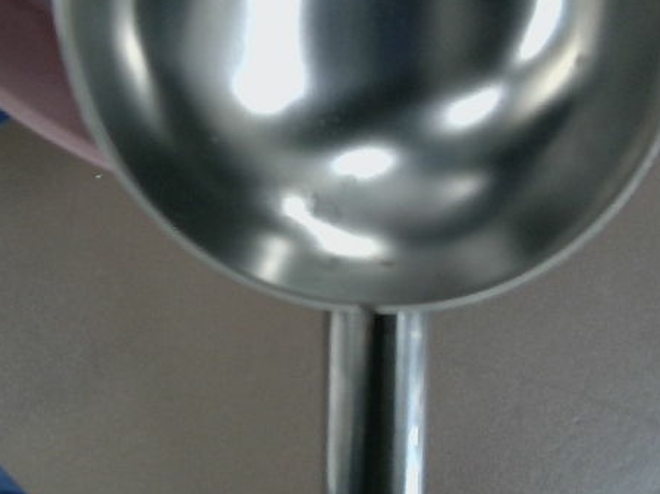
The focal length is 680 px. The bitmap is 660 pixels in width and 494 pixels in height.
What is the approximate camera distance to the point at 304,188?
4.36 inches

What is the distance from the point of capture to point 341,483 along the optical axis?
113 millimetres

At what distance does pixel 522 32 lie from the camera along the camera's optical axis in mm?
111

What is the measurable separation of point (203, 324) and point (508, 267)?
0.506 feet

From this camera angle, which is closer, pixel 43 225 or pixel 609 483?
pixel 43 225

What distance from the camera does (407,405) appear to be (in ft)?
0.378

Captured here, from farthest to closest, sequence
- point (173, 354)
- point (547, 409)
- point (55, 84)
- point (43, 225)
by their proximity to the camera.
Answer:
1. point (547, 409)
2. point (173, 354)
3. point (43, 225)
4. point (55, 84)

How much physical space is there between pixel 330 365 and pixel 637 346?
21.1cm

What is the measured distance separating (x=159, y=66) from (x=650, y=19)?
0.080m

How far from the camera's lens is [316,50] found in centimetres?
11.0

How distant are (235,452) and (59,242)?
106 millimetres

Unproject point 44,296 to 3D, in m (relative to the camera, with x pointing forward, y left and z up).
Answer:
(0.231, 0.099, -0.017)

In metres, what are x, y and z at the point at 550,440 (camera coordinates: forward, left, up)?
(0.290, -0.092, -0.081)

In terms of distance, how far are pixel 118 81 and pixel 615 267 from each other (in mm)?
218

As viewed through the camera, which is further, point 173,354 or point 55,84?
point 173,354

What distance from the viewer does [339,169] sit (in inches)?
4.38

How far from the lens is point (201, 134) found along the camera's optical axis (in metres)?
0.109

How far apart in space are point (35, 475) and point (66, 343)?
57 mm

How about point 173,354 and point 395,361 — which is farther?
point 173,354

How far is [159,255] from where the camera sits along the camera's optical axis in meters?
0.233

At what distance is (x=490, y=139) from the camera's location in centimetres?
11.2

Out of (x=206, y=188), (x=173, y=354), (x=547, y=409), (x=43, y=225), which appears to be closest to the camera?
(x=206, y=188)

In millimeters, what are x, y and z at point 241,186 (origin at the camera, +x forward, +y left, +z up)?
(110, 14, 10)
